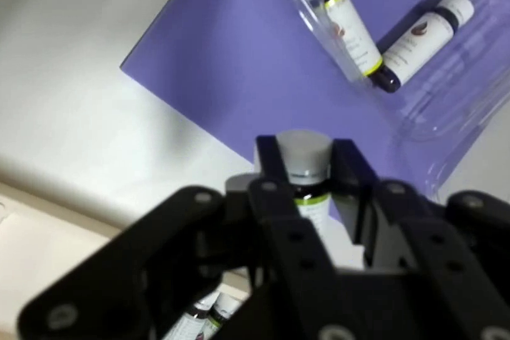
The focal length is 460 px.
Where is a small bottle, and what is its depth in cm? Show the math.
Position in the image: (435, 29)
Edge pixels: (410, 29), (434, 54)
Span in the image = √((434 - 410)² + (54 - 29)²) = 35 px
True span ≈ 2.4 cm
Distance = focal length × true span / span in the image = 460 × 2.4 / 35 = 31.5 cm
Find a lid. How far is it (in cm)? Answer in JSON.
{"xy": [304, 144], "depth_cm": 16.4}
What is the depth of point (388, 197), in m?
0.12
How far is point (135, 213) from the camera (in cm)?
28.9
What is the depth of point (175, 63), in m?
0.27
